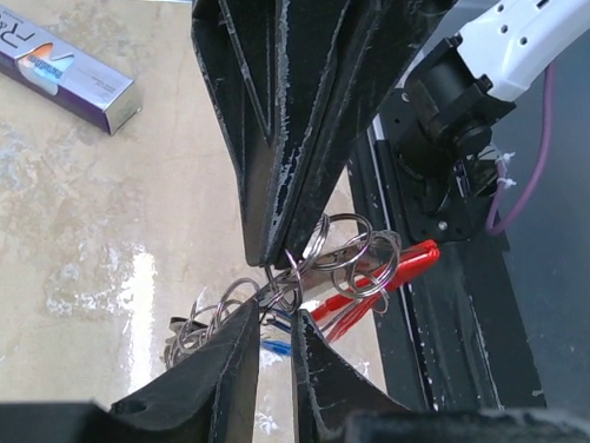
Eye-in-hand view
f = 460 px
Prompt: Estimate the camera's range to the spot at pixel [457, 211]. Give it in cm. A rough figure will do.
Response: 49 cm

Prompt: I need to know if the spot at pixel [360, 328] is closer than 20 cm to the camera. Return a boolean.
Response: False

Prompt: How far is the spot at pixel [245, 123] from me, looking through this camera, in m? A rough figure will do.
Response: 0.14 m

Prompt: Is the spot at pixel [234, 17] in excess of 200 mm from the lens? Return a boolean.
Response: False

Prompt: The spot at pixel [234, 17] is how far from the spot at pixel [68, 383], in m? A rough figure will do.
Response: 0.35 m

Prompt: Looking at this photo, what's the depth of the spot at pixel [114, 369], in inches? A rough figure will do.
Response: 15 in

